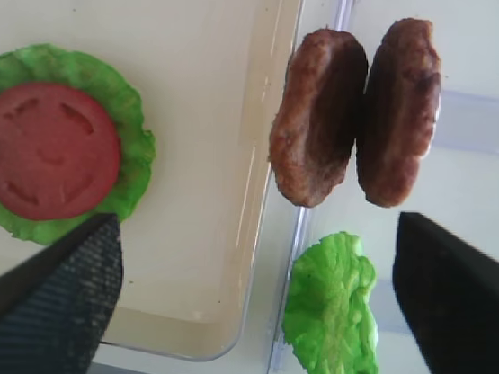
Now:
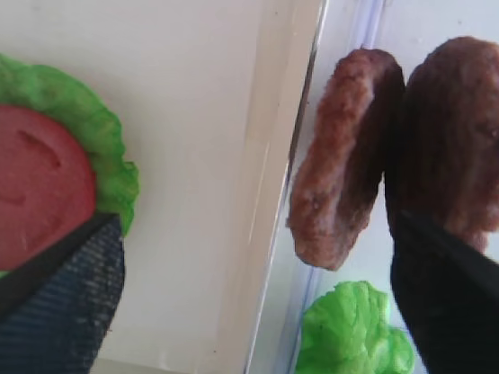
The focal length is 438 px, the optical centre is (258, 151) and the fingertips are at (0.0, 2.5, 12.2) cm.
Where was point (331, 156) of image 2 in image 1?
[298, 102]
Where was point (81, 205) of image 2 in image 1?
[109, 165]
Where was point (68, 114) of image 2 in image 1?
[100, 92]
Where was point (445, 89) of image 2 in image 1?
[392, 58]
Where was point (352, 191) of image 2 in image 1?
[323, 142]
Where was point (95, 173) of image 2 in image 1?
[120, 139]
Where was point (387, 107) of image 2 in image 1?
[352, 77]
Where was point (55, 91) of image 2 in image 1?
[89, 73]
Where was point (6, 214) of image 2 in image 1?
[49, 173]
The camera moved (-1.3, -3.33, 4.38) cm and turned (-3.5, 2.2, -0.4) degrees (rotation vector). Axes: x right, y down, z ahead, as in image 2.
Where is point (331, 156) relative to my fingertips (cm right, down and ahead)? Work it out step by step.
In image 1: (298, 102)
Lens distortion: small
Without the rotation = (298, 102) rotated by (3.5, -2.2, 0.4) degrees = (282, 75)
Shift in y = 75 - 156 = -81 px
Pixels from centre = 75 - 151 = -76 px
Depth = (focal length · move down - pixels from centre · move ahead) / shift = (438 · (-3.33) - (-76) · 4.38) / (-81) = (-1458.54 - (-332.88)) / (-81) = -1125.66 / (-81) = 13.9 cm
Right of the camera = (x - centre x) · depth / focal length = (331 - 258) · 13.9 / 438 = 2.3 cm
Down from the camera = (y - centre y) · depth / focal length = (156 - 151) · 13.9 / 438 = 0.2 cm
From the fingertips = (right, down, depth) - fingertips = (2.3, 0.2, 13.9) - (0.0, 2.5, 12.2) = (2.3, -2.3, 1.7) cm
If I closed now, would that point be between the fingertips? no
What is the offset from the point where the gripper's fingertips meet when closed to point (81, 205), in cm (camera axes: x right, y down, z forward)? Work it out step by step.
In image 1: (109, 165)
Lens distortion: small
Without the rotation = (109, 165) rotated by (3.5, -2.2, 0.4) degrees = (90, 137)
Shift in y = 137 - 205 = -68 px
Pixels from centre = 137 - 151 = -14 px
Depth = (focal length · move down - pixels from centre · move ahead) / shift = (438 · (-3.33) - (-14) · 4.38) / (-68) = (-1458.54 - (-61.32)) / (-68) = -1397.22 / (-68) = 20.5 cm
Right of the camera = (x - centre x) · depth / focal length = (81 - 258) · 20.5 / 438 = -8.3 cm
Down from the camera = (y - centre y) · depth / focal length = (205 - 151) · 20.5 / 438 = 2.5 cm
From the fingertips = (right, down, depth) - fingertips = (-8.3, 2.5, 20.5) - (0.0, 2.5, 12.2) = (-8.3, 0.0, 8.3) cm
If I closed now, would that point be between the fingertips? no
